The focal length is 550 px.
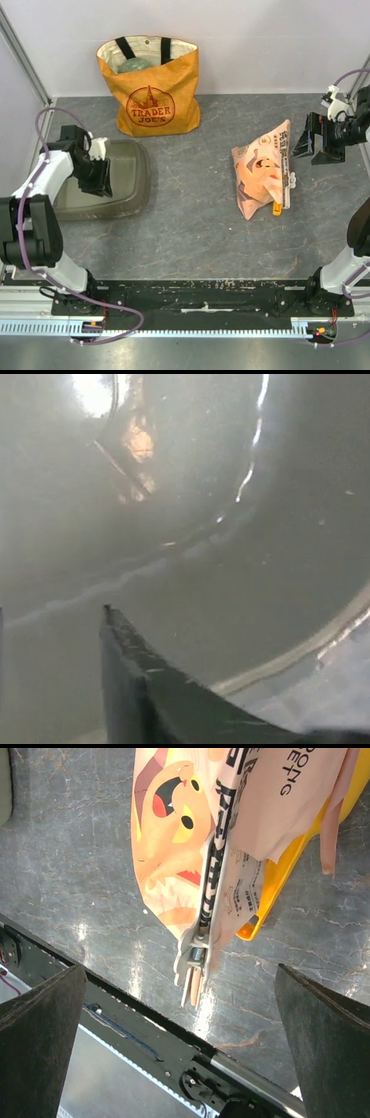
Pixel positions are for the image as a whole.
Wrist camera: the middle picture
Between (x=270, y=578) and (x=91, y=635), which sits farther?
(x=270, y=578)

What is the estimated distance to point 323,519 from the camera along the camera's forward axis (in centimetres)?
26.7

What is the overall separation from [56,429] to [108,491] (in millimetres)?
34

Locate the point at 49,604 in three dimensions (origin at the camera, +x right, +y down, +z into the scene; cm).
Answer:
(-5.7, 1.9, 22.6)

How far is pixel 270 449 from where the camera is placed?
0.23 meters

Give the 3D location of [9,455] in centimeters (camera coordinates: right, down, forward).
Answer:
(-6.1, -3.6, 18.4)

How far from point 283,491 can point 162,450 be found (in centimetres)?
6.2

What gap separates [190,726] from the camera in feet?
0.25

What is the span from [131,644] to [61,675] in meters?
0.14

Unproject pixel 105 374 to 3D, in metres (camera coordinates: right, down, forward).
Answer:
(-0.027, -0.063, 0.185)

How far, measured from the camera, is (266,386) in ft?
0.71

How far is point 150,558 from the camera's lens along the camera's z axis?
23.6 cm

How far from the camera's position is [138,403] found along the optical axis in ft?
0.64

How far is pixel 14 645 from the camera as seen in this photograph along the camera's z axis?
229 mm

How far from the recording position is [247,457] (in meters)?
0.23

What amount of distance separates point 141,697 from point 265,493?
164 millimetres

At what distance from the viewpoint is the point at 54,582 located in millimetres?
221

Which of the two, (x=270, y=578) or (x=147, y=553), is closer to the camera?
(x=147, y=553)

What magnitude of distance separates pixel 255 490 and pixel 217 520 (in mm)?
20

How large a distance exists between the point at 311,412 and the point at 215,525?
0.06m
